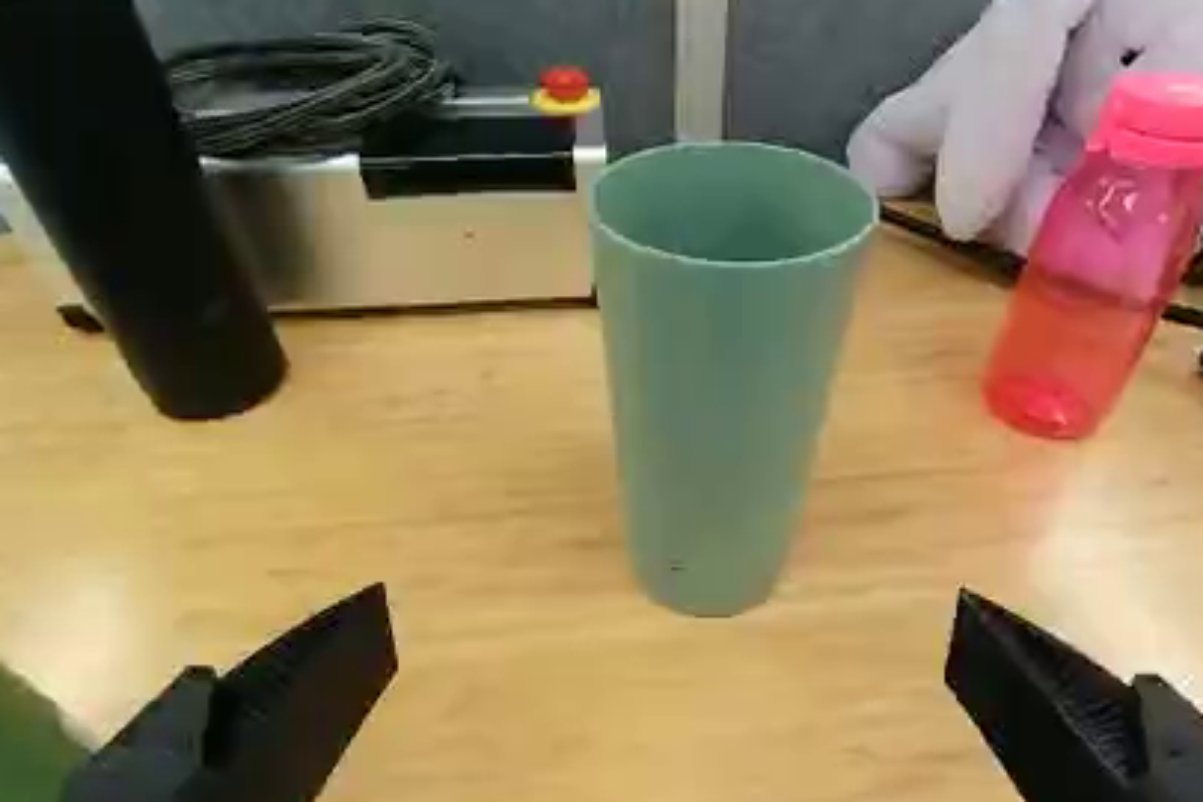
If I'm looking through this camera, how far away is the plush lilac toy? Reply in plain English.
Close to 39.0 centimeters.
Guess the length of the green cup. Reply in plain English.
It's about 17.6 centimeters long.
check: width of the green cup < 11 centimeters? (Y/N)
Y
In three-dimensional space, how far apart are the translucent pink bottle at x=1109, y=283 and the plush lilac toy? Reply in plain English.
Straight line: 18.2 centimeters.
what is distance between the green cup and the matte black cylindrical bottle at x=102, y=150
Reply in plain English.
Roughly 30.2 centimeters in a straight line.
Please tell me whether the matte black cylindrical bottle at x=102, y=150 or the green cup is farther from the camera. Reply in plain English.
I think the matte black cylindrical bottle.
